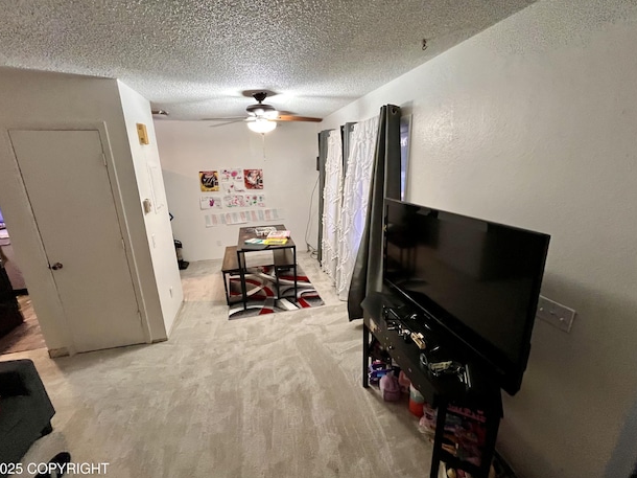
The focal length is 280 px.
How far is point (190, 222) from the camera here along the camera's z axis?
454 centimetres

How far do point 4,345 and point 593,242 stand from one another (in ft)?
14.5

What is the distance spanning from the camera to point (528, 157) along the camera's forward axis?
128 cm

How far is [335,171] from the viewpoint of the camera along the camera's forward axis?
11.5 ft

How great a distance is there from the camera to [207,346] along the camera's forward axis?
8.24 feet

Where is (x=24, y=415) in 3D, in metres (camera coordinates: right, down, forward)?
(-1.59, 0.96, 1.47)

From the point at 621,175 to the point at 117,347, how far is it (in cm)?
351

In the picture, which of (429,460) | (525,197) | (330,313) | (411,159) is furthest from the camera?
(330,313)

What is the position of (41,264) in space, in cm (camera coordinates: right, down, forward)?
(-226, 20, 221)

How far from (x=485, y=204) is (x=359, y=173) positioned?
1.45 m

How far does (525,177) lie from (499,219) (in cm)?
24

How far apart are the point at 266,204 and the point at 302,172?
829 millimetres

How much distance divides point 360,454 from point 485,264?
1.26 metres

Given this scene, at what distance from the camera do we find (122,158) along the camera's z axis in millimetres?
2175

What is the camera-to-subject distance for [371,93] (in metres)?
2.74

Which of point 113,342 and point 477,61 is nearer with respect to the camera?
point 477,61

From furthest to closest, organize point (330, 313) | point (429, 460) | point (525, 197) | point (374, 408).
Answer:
1. point (330, 313)
2. point (374, 408)
3. point (429, 460)
4. point (525, 197)

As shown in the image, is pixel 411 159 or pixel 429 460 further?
pixel 411 159

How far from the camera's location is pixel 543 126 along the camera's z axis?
1.21m

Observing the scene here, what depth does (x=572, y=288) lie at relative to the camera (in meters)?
1.14

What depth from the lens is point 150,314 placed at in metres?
2.52

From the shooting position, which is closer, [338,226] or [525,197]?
[525,197]

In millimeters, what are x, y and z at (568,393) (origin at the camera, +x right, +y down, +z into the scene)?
(1065, 659, 1192)
